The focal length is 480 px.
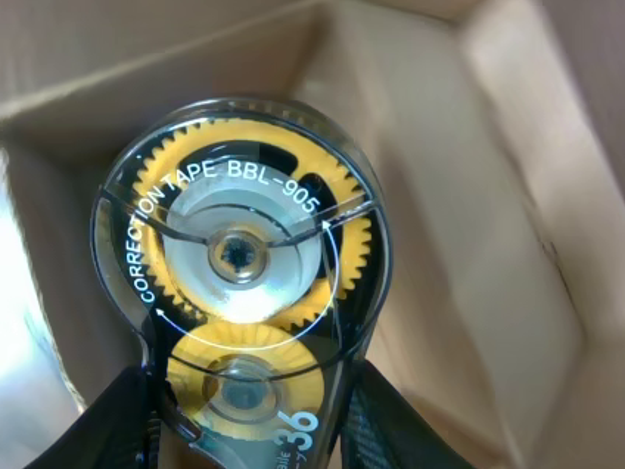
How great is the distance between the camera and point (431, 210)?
192mm

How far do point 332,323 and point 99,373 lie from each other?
13.3cm

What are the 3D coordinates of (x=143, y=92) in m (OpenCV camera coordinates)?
(-0.068, -0.057, 0.184)

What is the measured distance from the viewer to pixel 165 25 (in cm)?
26.5

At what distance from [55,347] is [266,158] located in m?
0.12

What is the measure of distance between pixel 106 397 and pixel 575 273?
0.948ft

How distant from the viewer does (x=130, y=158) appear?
0.08 metres

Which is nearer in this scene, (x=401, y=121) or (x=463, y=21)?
(x=401, y=121)

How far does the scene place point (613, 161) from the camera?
0.31 m

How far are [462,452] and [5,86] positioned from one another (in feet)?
0.96

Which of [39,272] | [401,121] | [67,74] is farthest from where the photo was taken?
[67,74]

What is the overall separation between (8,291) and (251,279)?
22.6 centimetres

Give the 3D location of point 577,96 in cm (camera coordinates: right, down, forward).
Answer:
(13.7, -7.3, 26.5)

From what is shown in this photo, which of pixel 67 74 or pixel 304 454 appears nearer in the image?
pixel 304 454

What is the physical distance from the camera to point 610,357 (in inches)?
12.05

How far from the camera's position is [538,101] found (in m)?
0.27

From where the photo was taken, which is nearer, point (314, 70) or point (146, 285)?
point (146, 285)

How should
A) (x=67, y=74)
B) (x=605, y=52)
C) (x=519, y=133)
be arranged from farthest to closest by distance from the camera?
(x=605, y=52) > (x=519, y=133) > (x=67, y=74)

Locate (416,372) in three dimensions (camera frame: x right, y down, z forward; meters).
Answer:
(0.052, 0.071, 0.255)

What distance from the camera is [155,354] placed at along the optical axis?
83mm

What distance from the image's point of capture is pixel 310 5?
0.18 metres

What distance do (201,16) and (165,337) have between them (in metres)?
0.24

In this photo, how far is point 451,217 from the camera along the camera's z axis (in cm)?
20.4
